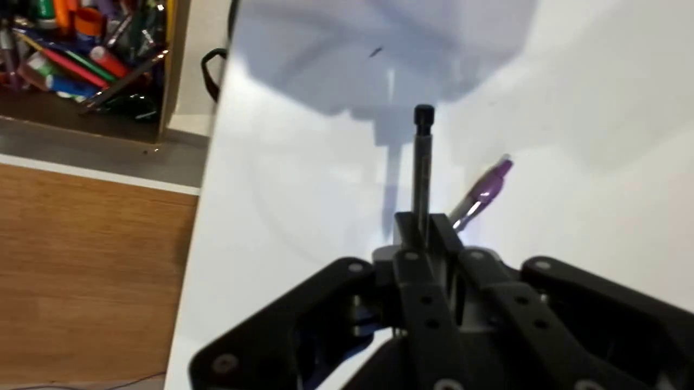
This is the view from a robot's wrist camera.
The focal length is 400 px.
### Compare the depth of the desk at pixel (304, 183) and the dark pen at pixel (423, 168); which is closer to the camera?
The dark pen is nearer.

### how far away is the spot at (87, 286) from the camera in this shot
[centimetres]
Roughly 120 cm.

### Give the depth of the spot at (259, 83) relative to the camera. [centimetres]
Roughly 19 cm from the viewpoint.

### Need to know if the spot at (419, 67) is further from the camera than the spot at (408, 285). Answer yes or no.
yes

